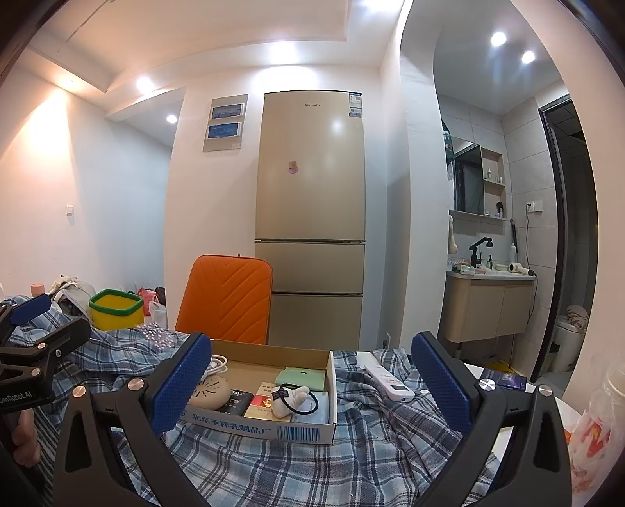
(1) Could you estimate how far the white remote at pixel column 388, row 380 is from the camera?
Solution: About 32cm
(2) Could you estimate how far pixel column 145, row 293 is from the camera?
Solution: About 240cm
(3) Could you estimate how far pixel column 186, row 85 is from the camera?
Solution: About 151cm
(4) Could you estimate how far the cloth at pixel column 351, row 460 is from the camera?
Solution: About 18cm
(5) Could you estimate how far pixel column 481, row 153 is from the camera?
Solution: About 141cm
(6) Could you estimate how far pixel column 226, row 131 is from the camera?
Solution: About 154cm
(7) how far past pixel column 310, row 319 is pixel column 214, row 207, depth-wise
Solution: About 48cm
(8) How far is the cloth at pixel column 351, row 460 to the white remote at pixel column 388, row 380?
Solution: About 16cm
